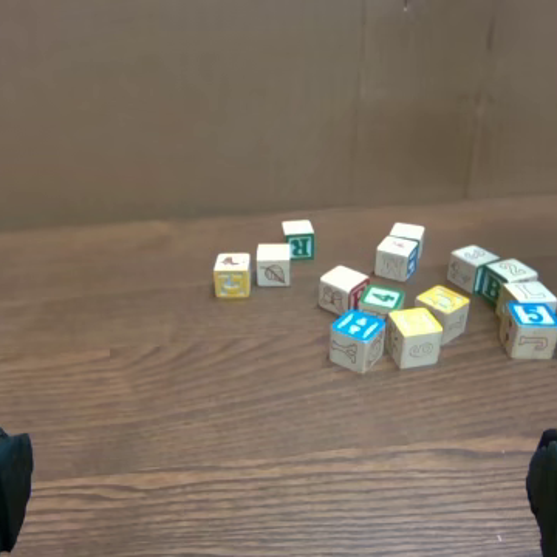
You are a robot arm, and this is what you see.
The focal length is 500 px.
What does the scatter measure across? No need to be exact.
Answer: about 4 cm
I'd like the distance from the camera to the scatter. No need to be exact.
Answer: about 36 cm
